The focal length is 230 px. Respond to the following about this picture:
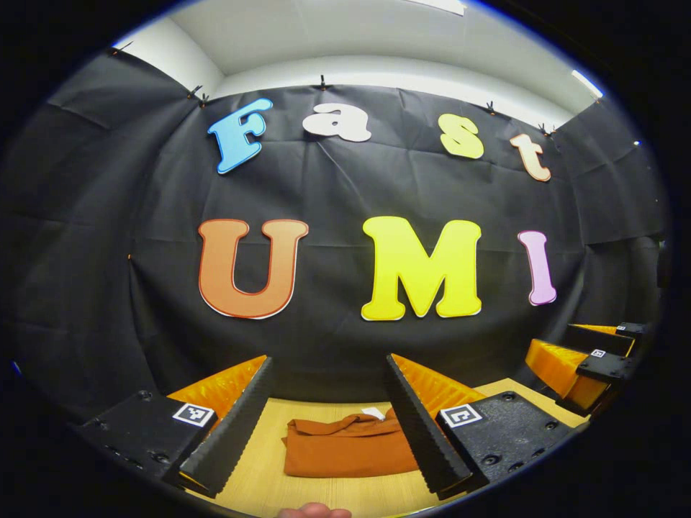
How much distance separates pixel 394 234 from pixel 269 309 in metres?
0.406

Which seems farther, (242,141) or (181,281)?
(242,141)

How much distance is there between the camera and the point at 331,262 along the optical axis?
1.974 ft

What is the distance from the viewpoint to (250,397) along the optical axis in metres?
0.085

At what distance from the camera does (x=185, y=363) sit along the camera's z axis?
55.9 centimetres

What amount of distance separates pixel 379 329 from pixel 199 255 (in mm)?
576

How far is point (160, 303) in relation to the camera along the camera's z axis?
21.28 inches

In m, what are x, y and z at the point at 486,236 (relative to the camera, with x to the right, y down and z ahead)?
(0.462, -0.086, 0.648)

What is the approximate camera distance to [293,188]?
0.649 meters

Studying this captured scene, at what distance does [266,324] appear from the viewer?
0.569m

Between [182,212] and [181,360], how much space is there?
0.570 meters

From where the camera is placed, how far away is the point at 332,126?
685 mm

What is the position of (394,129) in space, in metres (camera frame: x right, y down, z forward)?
(0.179, -0.529, 0.696)

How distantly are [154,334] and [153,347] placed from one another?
5.9cm

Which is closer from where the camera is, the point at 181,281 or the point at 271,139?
the point at 181,281

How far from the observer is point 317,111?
2.283ft

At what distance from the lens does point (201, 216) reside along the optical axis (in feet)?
2.040

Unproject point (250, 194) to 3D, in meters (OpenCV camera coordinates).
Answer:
(-0.291, -0.229, 0.646)

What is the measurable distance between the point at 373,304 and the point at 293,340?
24.2cm

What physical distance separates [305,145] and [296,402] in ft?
3.126
